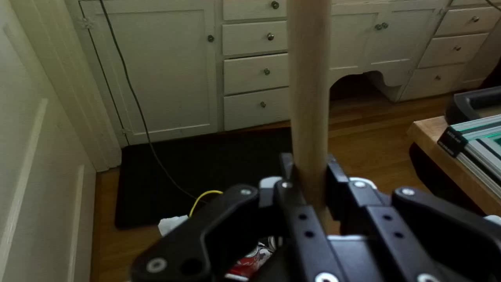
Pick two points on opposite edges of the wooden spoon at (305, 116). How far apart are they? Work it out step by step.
Actual size ≈ 1.7 cm
Edge pixels: (290, 117), (328, 116)
Apparent size = √((328 − 290)² + (117 − 116)²) = 38 px
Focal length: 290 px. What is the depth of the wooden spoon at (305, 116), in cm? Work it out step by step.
Distance = focal length × actual size ÷ apparent size = 290 × 1.7 ÷ 38 = 13.0 cm
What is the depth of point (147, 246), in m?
1.206
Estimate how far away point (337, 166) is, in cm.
14.9
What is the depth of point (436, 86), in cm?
203.5
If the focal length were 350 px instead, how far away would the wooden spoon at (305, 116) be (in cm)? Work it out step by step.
Distance = focal length × actual size ÷ apparent size = 350 × 1.7 ÷ 38 = 15.7 cm
